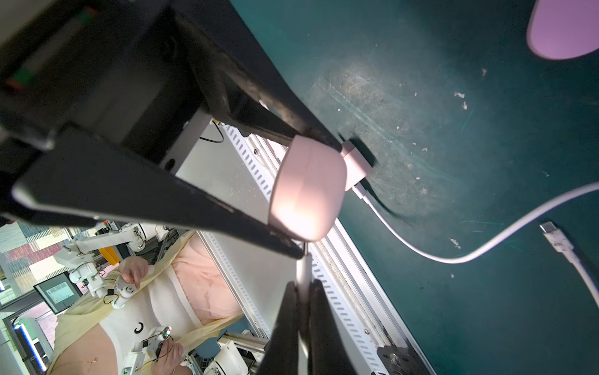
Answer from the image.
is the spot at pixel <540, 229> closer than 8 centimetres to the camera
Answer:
no
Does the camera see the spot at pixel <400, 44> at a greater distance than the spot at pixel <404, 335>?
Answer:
no
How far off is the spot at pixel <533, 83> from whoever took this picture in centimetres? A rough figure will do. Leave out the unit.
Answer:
16
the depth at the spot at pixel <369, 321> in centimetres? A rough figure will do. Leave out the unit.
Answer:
35
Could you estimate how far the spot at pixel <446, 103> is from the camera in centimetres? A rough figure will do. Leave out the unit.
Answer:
19
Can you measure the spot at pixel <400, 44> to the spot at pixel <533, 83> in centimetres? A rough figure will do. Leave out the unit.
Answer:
10
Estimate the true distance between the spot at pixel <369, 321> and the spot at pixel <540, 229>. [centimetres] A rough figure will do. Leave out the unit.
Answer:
27
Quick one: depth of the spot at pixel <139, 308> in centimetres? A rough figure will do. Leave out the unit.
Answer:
81
